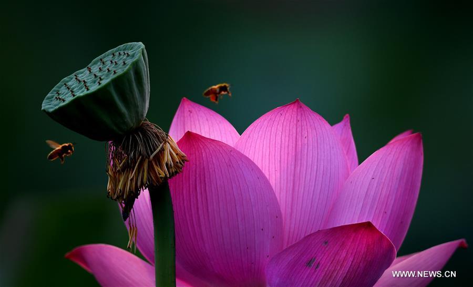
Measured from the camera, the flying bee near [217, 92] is 41.5cm away.
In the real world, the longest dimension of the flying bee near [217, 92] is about 1.6cm.
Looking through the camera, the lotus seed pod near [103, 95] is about 28.6cm away.
